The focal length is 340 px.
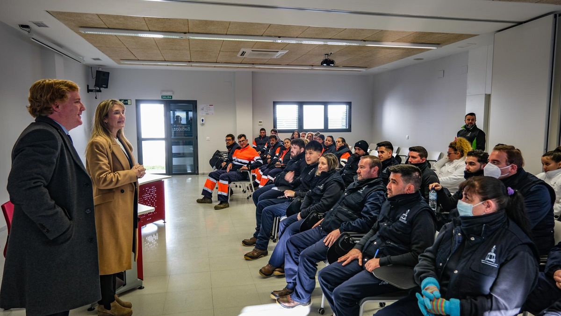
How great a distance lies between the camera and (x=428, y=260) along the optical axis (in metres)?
1.88

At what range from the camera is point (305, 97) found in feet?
35.0

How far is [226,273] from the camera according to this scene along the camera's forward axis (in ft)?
11.2

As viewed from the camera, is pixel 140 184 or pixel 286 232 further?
pixel 140 184

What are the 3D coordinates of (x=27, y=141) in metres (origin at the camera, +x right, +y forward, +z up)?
(-1.14, 1.53, 0.07)

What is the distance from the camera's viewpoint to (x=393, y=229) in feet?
7.39

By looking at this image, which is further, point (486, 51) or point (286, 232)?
point (486, 51)

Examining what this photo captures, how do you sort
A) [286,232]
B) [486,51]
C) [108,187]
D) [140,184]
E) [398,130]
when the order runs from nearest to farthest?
[108,187]
[286,232]
[140,184]
[486,51]
[398,130]

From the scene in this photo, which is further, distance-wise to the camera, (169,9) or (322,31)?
(322,31)

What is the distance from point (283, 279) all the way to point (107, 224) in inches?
68.0

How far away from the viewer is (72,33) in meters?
5.60

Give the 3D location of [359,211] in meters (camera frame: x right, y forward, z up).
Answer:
(0.66, 2.86, -0.45)

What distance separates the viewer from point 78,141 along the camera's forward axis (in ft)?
25.4

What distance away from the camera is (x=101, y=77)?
8.75 meters

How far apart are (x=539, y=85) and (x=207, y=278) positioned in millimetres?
5175

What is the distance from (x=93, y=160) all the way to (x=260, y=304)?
5.54 ft

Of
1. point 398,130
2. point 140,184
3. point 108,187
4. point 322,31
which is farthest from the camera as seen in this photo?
point 398,130

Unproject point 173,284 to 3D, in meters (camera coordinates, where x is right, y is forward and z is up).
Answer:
(-1.00, 3.15, -1.18)

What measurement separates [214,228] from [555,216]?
3975mm

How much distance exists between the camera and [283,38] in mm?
5977

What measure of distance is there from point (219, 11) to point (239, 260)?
3.14 m

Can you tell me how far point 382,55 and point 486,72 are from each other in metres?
2.09

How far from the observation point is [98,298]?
1.79 metres
